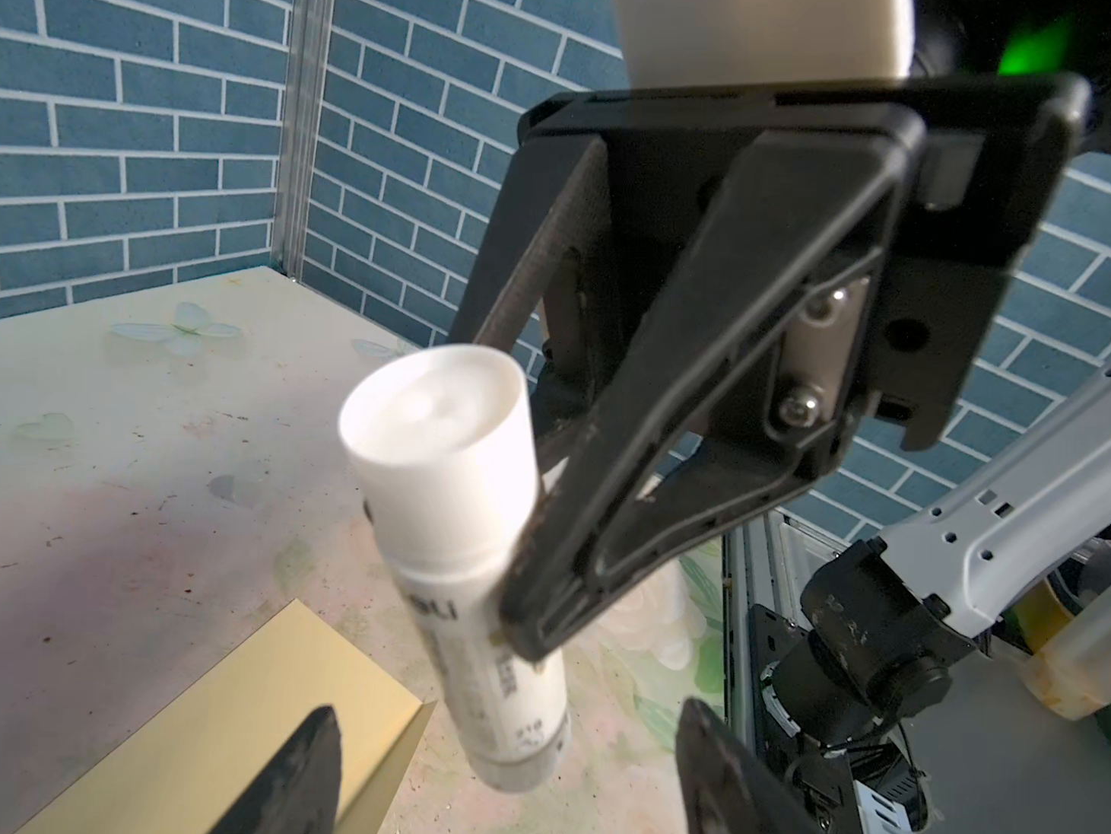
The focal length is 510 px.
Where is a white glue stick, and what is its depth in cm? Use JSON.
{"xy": [451, 498], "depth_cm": 6.0}
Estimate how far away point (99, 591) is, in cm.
31.5
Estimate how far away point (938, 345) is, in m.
0.092
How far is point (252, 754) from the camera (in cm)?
27.5
